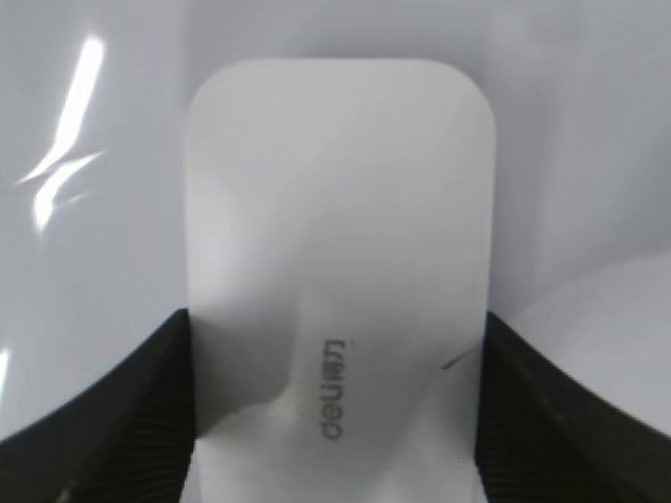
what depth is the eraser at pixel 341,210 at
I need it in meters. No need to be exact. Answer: That's 0.10 meters.
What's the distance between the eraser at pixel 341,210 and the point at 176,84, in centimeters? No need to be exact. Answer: About 6 centimeters.
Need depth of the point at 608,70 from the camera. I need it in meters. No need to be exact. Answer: The camera is 0.12 meters from the point at 608,70.
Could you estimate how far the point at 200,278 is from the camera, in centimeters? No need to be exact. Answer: It's roughly 10 centimeters from the lens.
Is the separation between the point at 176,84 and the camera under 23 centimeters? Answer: yes
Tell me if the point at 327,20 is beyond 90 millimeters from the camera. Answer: yes
